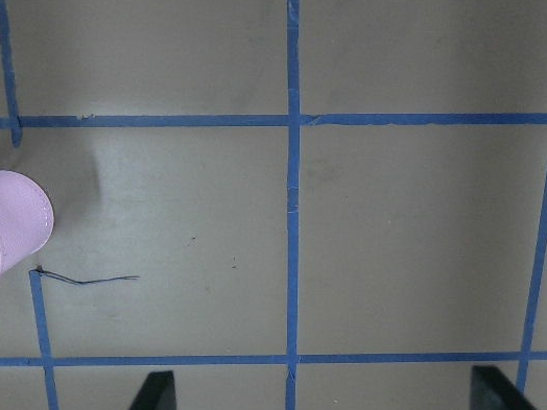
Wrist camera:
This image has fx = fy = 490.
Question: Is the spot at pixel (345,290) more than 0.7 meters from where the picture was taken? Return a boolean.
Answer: False

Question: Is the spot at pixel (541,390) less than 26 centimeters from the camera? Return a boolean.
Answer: False

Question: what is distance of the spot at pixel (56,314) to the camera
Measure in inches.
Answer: 18.9 inches

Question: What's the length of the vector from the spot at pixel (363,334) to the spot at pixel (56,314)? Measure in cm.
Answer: 30.3 centimeters

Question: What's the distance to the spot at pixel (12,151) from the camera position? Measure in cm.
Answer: 43.8 centimeters

